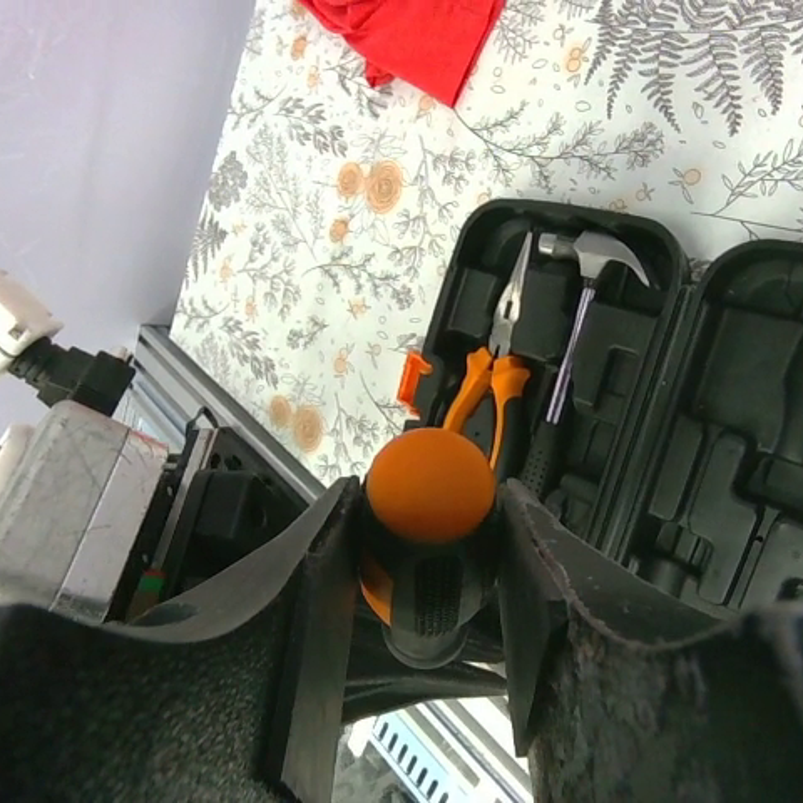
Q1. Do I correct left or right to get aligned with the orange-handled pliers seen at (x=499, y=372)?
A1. right

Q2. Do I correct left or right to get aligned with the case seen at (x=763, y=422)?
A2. right

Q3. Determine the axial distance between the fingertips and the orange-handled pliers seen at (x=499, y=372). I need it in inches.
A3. 7.1 inches

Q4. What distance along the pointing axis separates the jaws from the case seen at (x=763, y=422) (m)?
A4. 0.107 metres

